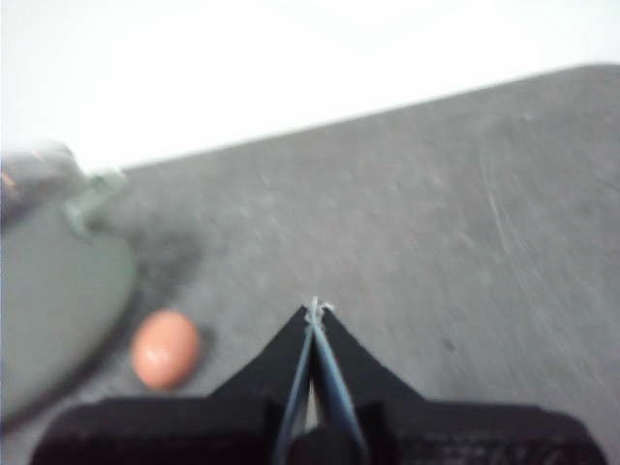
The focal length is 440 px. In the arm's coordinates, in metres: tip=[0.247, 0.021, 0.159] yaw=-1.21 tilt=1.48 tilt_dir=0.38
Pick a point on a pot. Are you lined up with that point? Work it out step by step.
Pot: at (53, 301)
Going straight down, the gripper lands: below the picture
Offset right in the picture ≈ -0.201 m
Offset up in the picture ≈ 0.146 m
Picture right, in the arm's axes = (cos(yaw), sin(yaw)) = (cos(-1.21), sin(-1.21)) = (0.353, -0.936)
Picture up, in the arm's axes = (-sin(yaw), cos(yaw)) = (0.936, 0.353)
Move = offset right × picture right + offset up × picture up = -0.201 × (0.353, -0.936) + 0.146 × (0.936, 0.353) = (0.066, 0.240) m
New position = tip + move = (0.247, 0.021) + (0.066, 0.240) = (0.313, 0.261) m
Length of the move = √(0.066² + 0.240²) = 0.249 m
Lined up (within 0.02 m)? 0.249 ≥ 0.02, so no
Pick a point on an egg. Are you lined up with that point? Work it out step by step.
Egg: at (166, 350)
Going straight down, the gripper lands: below the picture
Offset right in the picture ≈ -0.129 m
Offset up in the picture ≈ 0.130 m
Picture right, in the arm's axes = (cos(yaw), sin(yaw)) = (cos(-1.21), sin(-1.21)) = (0.353, -0.936)
Picture up, in the arm's axes = (-sin(yaw), cos(yaw)) = (0.936, 0.353)
Move = offset right × picture right + offset up × picture up = -0.129 × (0.353, -0.936) + 0.130 × (0.936, 0.353) = (0.076, 0.167) m
New position = tip + move = (0.247, 0.021) + (0.076, 0.167) = (0.323, 0.188) m
Length of the move = √(0.076² + 0.167²) = 0.183 m
Lined up (within 0.02 m)? 0.183 ≥ 0.02, so no
